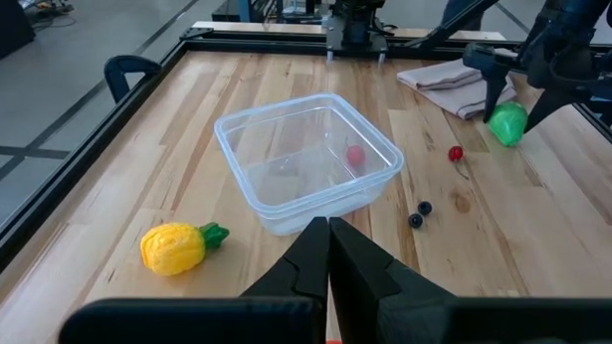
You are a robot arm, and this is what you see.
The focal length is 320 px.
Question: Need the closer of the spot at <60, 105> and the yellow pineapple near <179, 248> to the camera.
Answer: The yellow pineapple near <179, 248>

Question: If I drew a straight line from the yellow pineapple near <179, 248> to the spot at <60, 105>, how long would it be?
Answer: 2.70 m

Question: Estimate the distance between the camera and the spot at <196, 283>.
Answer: 0.30 m

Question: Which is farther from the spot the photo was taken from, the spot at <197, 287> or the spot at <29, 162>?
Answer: The spot at <29, 162>

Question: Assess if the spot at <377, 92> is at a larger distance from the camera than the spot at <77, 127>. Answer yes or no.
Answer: No

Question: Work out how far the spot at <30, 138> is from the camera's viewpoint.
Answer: 2.02 m

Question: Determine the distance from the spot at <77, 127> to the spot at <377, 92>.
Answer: 2.27 m

